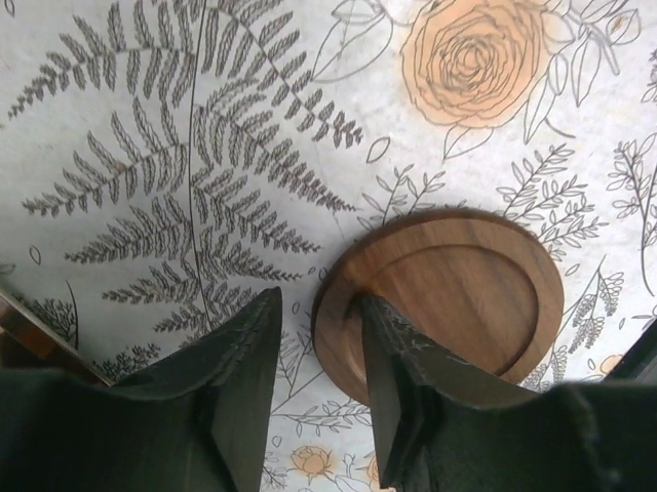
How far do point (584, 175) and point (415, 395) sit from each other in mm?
109

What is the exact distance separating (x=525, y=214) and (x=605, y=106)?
1.52 inches

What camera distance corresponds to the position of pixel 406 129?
0.427ft

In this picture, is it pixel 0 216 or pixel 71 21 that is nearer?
pixel 71 21

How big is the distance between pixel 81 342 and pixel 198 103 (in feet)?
0.331

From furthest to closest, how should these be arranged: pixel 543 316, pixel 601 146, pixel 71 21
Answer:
pixel 543 316 → pixel 601 146 → pixel 71 21

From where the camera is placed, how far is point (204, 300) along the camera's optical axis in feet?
0.507

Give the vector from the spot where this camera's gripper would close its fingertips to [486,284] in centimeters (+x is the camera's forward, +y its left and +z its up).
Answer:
(0.1, -5.6, 0.7)

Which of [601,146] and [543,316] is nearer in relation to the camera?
[601,146]

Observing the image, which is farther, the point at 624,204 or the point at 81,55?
the point at 624,204

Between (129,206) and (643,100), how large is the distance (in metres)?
0.158

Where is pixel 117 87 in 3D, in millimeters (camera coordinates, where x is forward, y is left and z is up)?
(121, 58, 44)

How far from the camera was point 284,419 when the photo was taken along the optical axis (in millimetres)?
184

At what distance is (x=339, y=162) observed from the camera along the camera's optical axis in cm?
13.4

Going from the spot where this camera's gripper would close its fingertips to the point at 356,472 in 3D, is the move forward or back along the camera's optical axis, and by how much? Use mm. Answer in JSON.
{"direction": "forward", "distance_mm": 53}

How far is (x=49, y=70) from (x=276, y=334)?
0.096 m

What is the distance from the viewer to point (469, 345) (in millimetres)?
161

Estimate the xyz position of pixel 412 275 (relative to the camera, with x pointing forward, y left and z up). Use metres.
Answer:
(0.147, -0.028, -0.010)

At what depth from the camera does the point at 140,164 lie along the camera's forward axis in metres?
0.131

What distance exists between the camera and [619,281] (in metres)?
0.159

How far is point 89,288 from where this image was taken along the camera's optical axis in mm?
150

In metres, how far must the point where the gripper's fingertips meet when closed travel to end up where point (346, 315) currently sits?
0.010

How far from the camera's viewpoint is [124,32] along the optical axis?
115 mm

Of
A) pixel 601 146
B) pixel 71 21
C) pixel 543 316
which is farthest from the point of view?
pixel 543 316

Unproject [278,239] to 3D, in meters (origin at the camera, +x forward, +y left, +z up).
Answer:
(0.145, 0.016, 0.002)

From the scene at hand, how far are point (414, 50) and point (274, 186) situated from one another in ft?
0.182

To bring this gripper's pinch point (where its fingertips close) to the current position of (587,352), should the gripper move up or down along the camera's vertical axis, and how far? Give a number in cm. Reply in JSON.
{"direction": "down", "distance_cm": 2.2}
